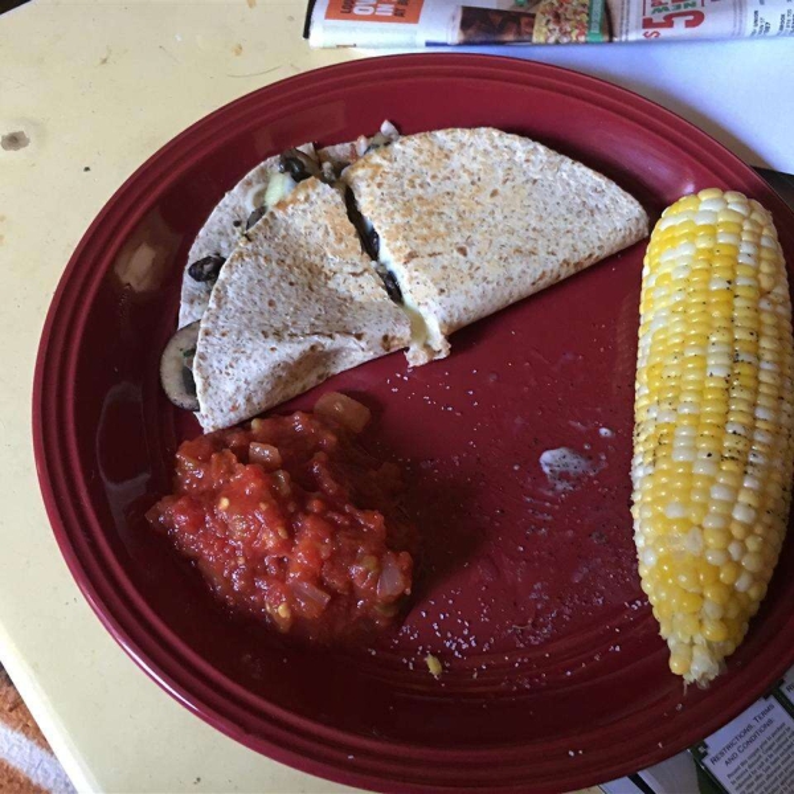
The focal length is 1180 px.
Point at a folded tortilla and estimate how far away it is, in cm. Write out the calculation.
Position in the image: (483, 224)
Opposite edges: (375, 229), (645, 213)
Apparent span = sqrt((645 - 375)^2 + (229 - 213)^2) = 270 px
Actual span ≈ 9.5 cm
Distance = focal length * actual span / apparent span = 1180 * 9.5 / 270 = 41.5 cm
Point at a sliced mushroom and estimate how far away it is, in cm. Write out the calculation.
Position in the image: (180, 367)
Opposite edges: (179, 406), (184, 326)
Apparent span = sqrt((184 - 179)^2 + (406 - 326)^2) = 80 px
Actual span ≈ 2.8 cm
Distance = focal length * actual span / apparent span = 1180 * 2.8 / 80 = 41.3 cm
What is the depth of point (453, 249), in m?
0.41
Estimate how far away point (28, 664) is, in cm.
36.7
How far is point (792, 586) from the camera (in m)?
0.35
